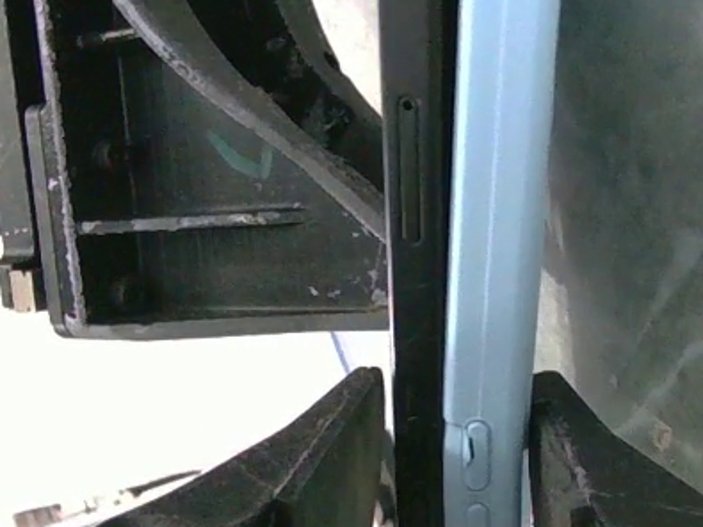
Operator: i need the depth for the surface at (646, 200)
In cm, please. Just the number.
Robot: 13.5
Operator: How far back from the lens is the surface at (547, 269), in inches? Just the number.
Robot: 7.3
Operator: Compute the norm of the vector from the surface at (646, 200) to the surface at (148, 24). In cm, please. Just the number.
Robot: 10.2
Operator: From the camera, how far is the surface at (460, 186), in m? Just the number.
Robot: 0.106
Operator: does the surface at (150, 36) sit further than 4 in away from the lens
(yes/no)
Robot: yes
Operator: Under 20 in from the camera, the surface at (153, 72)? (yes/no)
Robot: yes
